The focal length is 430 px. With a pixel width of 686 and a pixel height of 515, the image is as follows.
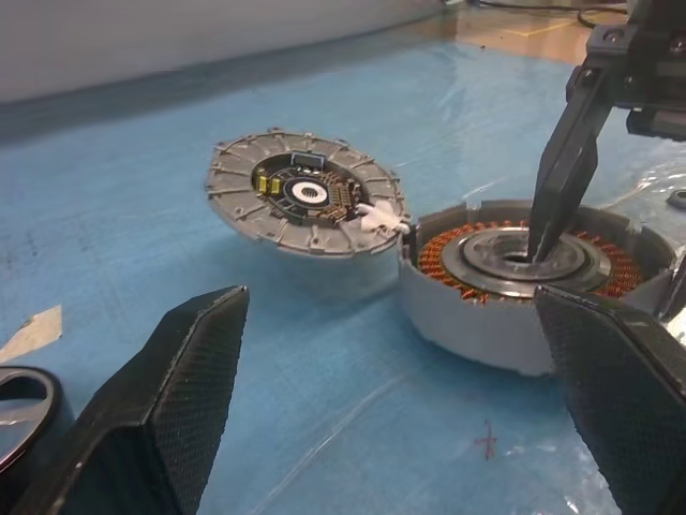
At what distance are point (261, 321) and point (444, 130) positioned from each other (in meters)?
0.239

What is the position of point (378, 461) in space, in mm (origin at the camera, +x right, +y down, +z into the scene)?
(11, 63, 131)

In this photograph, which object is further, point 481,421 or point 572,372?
point 481,421

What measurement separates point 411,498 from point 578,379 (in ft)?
0.217

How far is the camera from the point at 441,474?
4.97 inches

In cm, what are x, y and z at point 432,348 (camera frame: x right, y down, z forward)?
(3.5, 3.5, 16.5)

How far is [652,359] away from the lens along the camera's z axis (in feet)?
0.210

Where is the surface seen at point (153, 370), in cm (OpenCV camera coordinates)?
(-2.9, 1.7, 6.4)

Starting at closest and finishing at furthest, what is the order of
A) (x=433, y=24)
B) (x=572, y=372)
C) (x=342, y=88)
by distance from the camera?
(x=572, y=372) → (x=342, y=88) → (x=433, y=24)

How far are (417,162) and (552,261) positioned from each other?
159mm

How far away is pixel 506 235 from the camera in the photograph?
0.174m

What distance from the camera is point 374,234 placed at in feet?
0.569

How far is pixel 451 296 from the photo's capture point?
14.1 centimetres

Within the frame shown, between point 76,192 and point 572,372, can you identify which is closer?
point 572,372

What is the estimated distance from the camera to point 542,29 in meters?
0.653

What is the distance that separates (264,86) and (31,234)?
305 mm

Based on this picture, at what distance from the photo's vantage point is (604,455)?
7.5cm

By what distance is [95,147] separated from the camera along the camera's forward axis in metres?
0.360

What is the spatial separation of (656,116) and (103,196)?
31.0 cm

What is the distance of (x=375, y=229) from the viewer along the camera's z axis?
0.575ft

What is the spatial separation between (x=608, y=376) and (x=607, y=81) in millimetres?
125

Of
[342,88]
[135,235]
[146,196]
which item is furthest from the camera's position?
[342,88]
